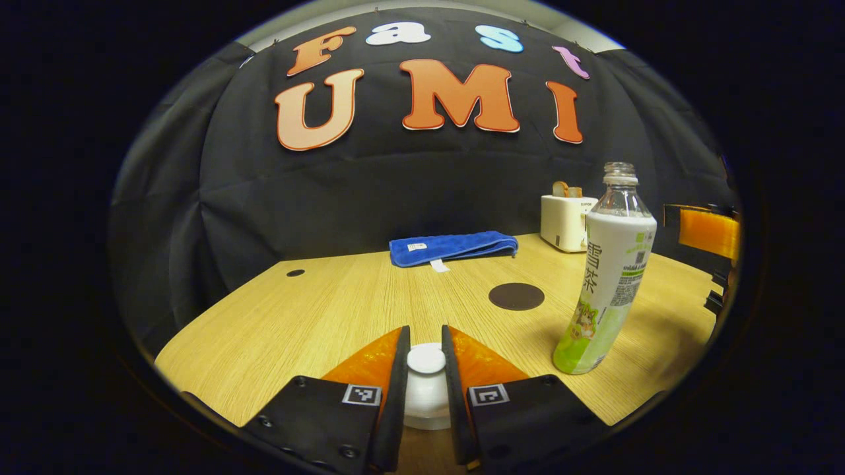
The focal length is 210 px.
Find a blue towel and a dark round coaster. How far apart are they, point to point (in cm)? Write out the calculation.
Blue towel: at (414, 251), depth: about 57.2 cm
Dark round coaster: at (515, 295), depth: about 32.8 cm
Difference in the image plane: about 19.5 cm
Depth difference = 57.2 - 32.8 = 24.4 cm
Distance = sqrt(difference in the image plane^2 + depth difference^2) = sqrt(19.5^2 + 24.4^2) = 31.2 cm
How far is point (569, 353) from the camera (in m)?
0.138
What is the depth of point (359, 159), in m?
0.534
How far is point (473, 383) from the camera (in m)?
0.076
